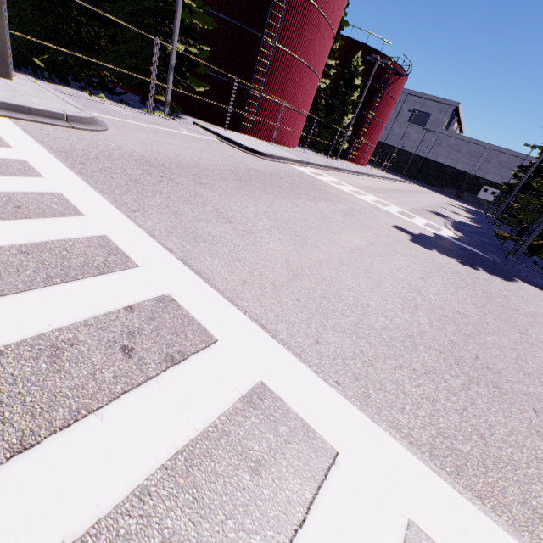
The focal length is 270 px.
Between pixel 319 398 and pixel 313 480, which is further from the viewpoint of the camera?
pixel 319 398

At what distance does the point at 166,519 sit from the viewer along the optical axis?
4.85 feet

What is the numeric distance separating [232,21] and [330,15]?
27.4ft

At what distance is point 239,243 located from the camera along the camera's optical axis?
15.5 feet

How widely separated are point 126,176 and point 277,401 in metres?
5.53

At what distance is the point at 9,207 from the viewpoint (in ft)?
11.2

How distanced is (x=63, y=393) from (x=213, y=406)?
3.35 ft

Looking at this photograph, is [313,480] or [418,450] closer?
[313,480]

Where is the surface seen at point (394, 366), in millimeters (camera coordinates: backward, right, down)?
(-3244, 1475, 1130)

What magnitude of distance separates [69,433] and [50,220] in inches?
115

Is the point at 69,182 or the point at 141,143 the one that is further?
the point at 141,143

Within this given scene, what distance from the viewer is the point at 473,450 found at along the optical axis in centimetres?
255

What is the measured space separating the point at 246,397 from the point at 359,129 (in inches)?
1637

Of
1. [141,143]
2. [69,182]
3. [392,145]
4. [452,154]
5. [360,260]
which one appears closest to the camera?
[69,182]

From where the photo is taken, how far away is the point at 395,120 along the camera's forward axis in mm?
61250

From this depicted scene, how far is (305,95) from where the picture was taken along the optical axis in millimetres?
23109

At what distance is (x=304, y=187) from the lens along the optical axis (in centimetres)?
1113

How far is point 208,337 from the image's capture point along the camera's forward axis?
2.68 m

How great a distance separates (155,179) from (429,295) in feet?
21.0

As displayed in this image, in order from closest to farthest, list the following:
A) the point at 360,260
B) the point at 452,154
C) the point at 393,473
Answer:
the point at 393,473, the point at 360,260, the point at 452,154

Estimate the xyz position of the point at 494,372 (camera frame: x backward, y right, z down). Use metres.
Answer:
(-3.86, 3.17, 1.43)

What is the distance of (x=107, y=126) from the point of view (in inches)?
338

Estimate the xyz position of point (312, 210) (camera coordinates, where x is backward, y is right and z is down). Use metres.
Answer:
(-8.34, 1.26, -1.86)
